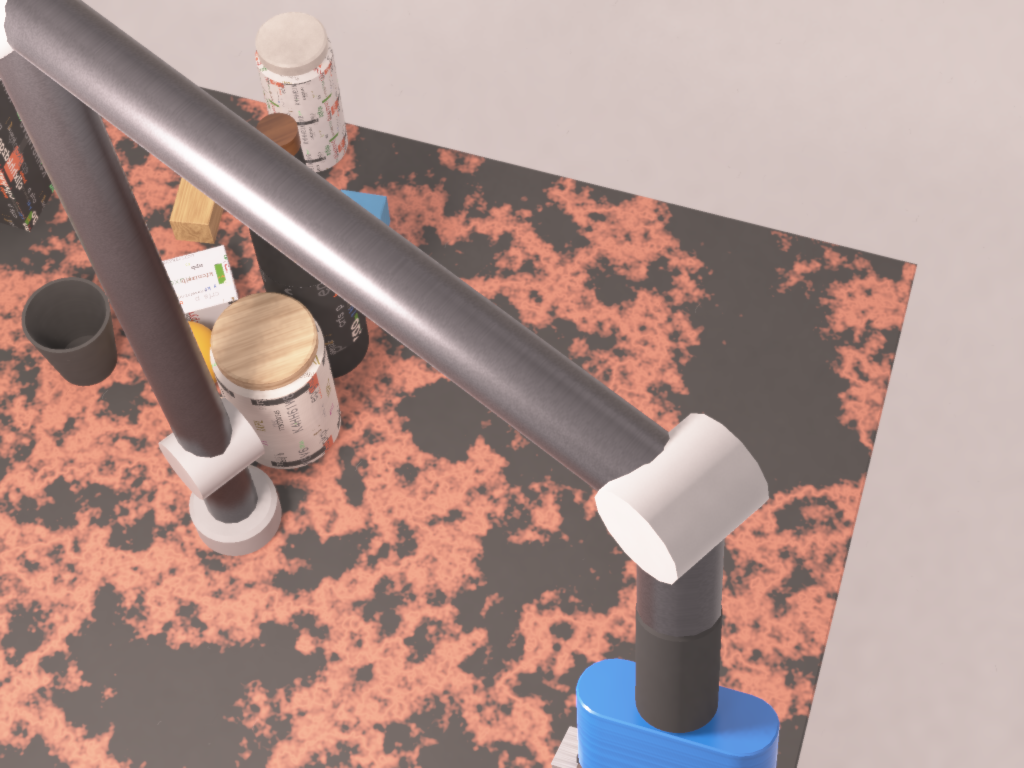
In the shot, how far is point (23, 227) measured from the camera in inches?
59.75

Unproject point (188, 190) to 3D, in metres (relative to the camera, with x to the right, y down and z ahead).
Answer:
(-0.289, -0.173, 1.501)

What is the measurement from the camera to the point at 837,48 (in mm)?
2582

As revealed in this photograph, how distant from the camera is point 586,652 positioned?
4.331 ft

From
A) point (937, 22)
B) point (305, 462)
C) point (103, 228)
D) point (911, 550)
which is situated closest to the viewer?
point (103, 228)

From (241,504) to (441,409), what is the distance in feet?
0.656

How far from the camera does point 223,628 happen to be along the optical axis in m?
1.335

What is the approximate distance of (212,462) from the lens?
1.242 m

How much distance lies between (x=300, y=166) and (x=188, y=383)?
37.8 cm

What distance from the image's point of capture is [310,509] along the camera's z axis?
1384 mm

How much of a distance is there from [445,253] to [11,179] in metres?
0.383

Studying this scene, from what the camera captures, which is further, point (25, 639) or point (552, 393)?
point (25, 639)

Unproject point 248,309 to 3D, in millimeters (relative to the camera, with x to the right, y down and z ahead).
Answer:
(-204, -58, 1303)

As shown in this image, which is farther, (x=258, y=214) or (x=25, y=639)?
(x=25, y=639)

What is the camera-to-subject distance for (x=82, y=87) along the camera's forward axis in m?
0.844

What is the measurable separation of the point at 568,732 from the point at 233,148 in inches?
14.33

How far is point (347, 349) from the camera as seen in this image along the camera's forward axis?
1414 mm

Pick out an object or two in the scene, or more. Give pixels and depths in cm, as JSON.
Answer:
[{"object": "cup", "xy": [72, 325], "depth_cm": 144.8}]
